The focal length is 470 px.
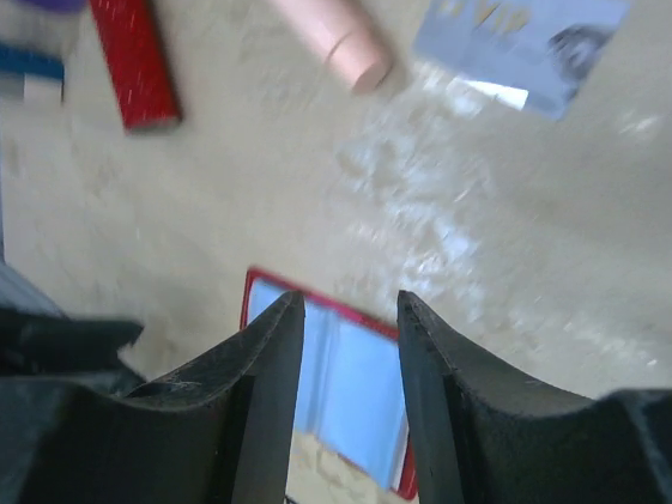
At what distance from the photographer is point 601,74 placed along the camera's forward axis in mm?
194

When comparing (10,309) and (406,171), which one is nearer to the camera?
(406,171)

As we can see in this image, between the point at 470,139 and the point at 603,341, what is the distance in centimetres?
11.5

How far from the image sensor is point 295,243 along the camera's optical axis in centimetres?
31.4

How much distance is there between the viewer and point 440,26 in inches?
9.09

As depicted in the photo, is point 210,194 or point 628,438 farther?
point 210,194

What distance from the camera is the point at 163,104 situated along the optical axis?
339 mm

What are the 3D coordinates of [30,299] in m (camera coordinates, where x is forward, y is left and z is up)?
(0.581, 0.372, -0.058)

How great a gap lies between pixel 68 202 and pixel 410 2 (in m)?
0.41

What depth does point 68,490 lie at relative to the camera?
0.04 meters

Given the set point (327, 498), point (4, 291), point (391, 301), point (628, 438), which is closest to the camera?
point (628, 438)

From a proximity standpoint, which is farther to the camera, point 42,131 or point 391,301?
point 42,131

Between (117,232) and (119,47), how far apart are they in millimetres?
173

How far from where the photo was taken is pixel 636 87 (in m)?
0.19

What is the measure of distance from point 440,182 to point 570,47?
85 mm

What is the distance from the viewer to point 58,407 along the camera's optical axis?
0.111ft

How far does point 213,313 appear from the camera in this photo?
37.8 cm

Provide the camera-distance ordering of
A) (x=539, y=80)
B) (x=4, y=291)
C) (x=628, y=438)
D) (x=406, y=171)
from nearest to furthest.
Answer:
(x=628, y=438) → (x=539, y=80) → (x=406, y=171) → (x=4, y=291)

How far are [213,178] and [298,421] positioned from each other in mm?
184

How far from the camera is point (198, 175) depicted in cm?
35.9

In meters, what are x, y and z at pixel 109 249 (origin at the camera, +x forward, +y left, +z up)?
(0.454, 0.216, 0.002)

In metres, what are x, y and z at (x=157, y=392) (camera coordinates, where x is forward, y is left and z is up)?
(0.071, 0.026, -0.021)

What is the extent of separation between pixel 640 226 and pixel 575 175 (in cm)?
3.5
